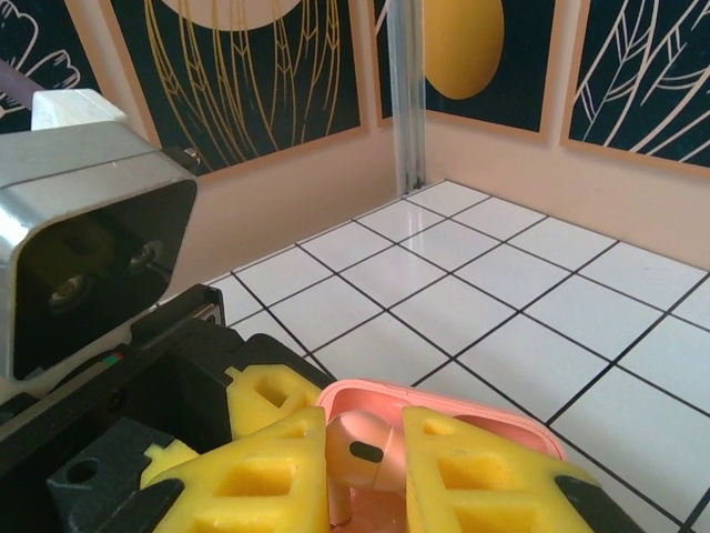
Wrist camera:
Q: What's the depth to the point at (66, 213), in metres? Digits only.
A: 0.068
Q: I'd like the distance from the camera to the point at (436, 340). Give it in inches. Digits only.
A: 17.3
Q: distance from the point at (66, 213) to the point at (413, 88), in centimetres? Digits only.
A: 71.9
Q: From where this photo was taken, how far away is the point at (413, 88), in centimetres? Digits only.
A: 71.2
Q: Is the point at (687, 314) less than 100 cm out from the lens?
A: yes
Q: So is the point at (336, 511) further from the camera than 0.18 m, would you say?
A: no
